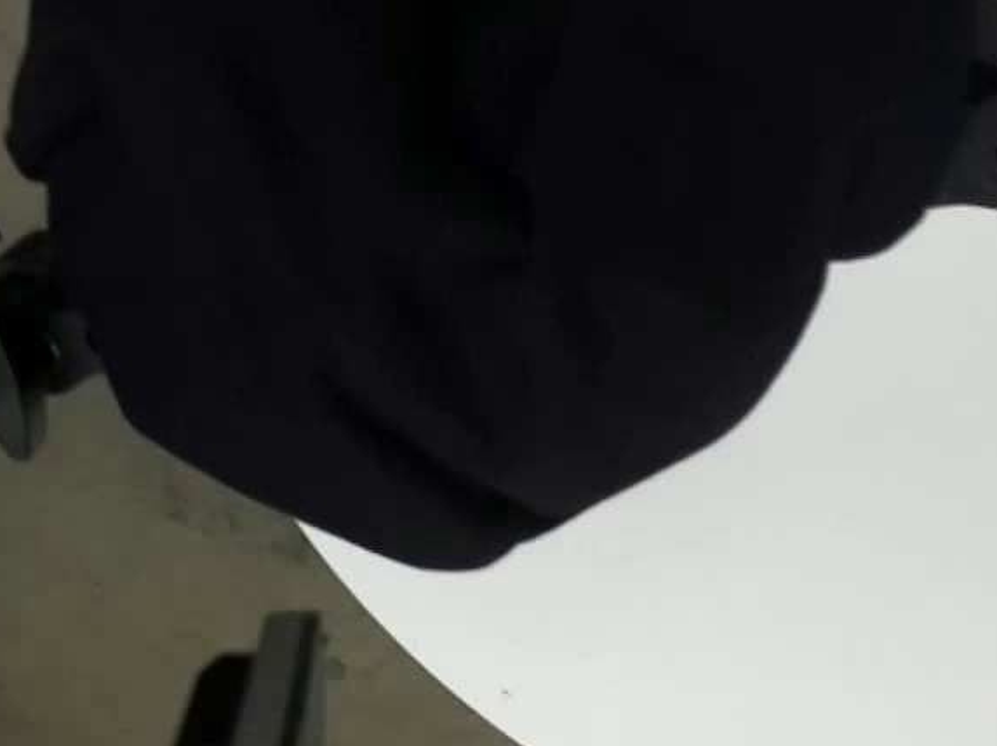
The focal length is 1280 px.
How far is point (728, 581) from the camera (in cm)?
58.6
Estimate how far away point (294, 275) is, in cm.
26.1
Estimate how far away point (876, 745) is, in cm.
61.0
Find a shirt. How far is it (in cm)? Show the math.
Position in the image: (460, 218)
Edges: (49, 229), (912, 229)
Apparent size = 912 - 49 = 863 px
Real size ≈ 18.1 cm
Depth = focal length * real size / apparent size = 1280 * 18.1 / 863 = 26.8 cm
